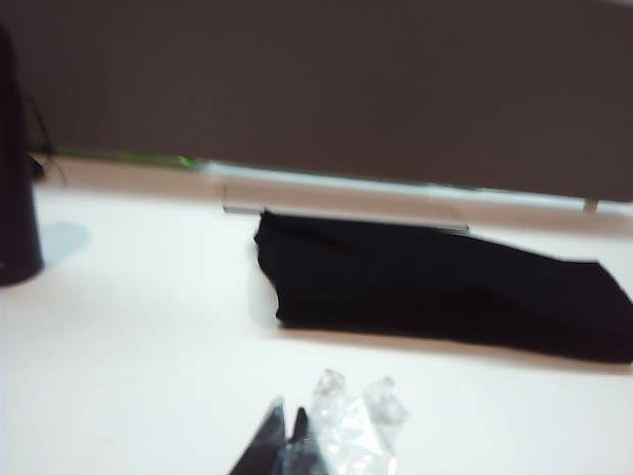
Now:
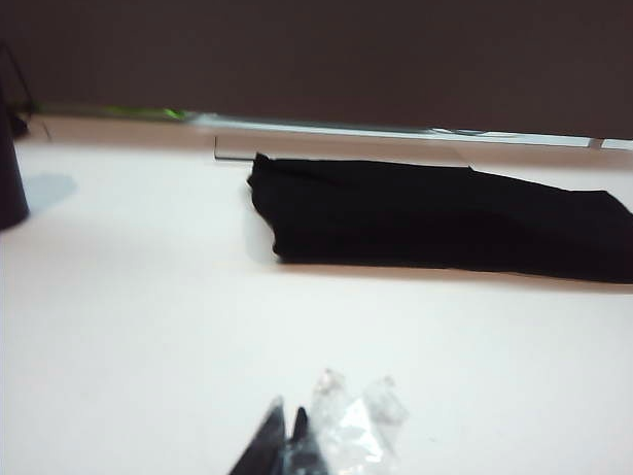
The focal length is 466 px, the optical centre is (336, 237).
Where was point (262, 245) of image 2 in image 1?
[265, 308]
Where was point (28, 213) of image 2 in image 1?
[42, 265]
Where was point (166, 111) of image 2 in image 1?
[178, 158]
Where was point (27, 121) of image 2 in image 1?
[43, 163]
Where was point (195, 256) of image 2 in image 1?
[200, 317]
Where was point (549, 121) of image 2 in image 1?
[546, 183]
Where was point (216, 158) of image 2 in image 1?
[225, 209]
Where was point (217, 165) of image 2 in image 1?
[225, 217]
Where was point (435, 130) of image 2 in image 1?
[437, 185]
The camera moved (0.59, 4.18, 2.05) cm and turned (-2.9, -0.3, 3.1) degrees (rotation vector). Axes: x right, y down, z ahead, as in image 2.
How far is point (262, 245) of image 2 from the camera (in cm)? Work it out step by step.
Match in image 1: (265, 308)
Lens distortion: small
Corrected for the turn = (265, 308) rotated by (2.9, 0.3, -3.1) degrees = (271, 288)
Disparity in y = 288 - 245 = 43 px
Pixels from centre = 288 - 237 = 51 px
Depth = (focal length * move down - pixels from centre * move ahead) / disparity = (466 * 4.18 - 51 * 2.05) / 43 = (1947.88 - 104.55) / 43 = 1843.33 / 43 = 42.9 cm
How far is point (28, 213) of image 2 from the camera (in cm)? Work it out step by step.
Match in image 1: (42, 265)
Lens distortion: small
Corrected for the turn = (42, 265) rotated by (2.9, 0.3, -3.1) degrees = (47, 257)
Disparity in y = 257 - 213 = 44 px
Pixels from centre = 257 - 237 = 20 px
Depth = (focal length * move down - pixels from centre * move ahead) / disparity = (466 * 4.18 - 20 * 2.05) / 44 = (1947.88 - 41) / 44 = 1906.88 / 44 = 43.3 cm
